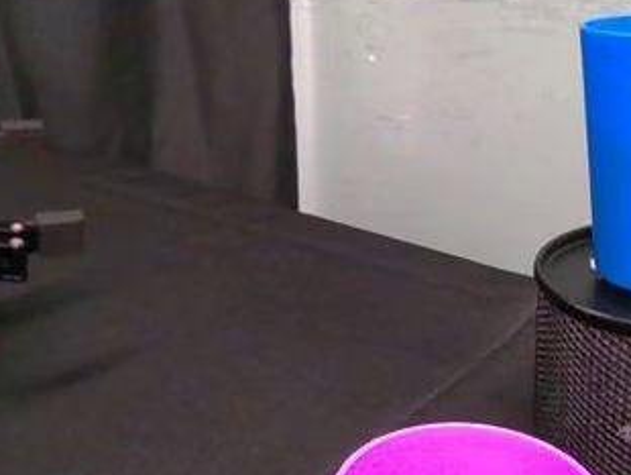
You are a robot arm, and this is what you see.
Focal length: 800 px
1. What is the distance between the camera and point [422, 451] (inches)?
6 inches.
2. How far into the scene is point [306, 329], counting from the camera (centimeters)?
46 centimeters.
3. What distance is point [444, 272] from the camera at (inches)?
20 inches.
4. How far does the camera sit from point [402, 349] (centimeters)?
43 centimeters.
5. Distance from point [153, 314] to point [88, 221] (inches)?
8 inches.
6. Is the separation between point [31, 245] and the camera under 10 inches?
No.
